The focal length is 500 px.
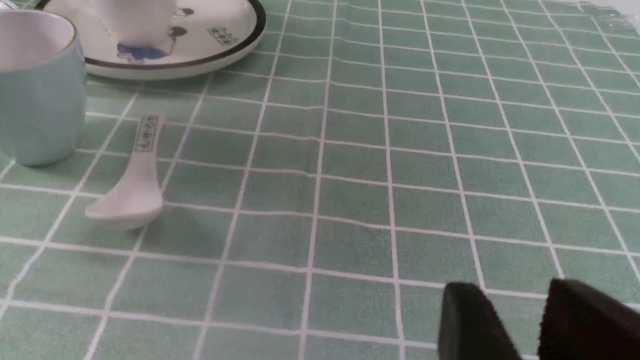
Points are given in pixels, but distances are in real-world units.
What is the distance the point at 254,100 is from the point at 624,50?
1.250 feet

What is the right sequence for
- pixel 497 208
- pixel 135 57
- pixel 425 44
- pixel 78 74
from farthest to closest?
1. pixel 425 44
2. pixel 135 57
3. pixel 497 208
4. pixel 78 74

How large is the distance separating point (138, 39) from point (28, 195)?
0.17 metres

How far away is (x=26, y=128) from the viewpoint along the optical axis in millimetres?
286

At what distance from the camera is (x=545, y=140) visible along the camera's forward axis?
375mm

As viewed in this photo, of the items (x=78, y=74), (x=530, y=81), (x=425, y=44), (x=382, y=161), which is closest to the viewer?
(x=78, y=74)

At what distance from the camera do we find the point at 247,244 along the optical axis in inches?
11.03

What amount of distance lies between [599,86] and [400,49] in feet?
0.59

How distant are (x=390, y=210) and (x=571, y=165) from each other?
0.481 feet

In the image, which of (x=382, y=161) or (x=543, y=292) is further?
(x=382, y=161)

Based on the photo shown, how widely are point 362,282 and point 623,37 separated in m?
0.44

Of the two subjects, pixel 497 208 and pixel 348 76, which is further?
pixel 348 76

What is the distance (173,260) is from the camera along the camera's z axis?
269 millimetres

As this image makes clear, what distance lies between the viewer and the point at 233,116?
37.0 centimetres

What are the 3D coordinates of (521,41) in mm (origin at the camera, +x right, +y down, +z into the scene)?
(201, -138, 498)

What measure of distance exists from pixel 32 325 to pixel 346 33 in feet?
1.19

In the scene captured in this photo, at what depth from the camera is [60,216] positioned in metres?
0.29

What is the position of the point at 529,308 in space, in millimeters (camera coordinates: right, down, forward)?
(111, 68, 262)

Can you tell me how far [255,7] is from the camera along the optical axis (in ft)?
1.53

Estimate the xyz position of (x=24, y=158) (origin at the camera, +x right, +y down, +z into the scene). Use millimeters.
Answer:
(-178, -13, 307)

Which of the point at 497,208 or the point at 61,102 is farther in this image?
the point at 497,208

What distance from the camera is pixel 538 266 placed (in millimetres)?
284

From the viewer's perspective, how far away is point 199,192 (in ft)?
1.01
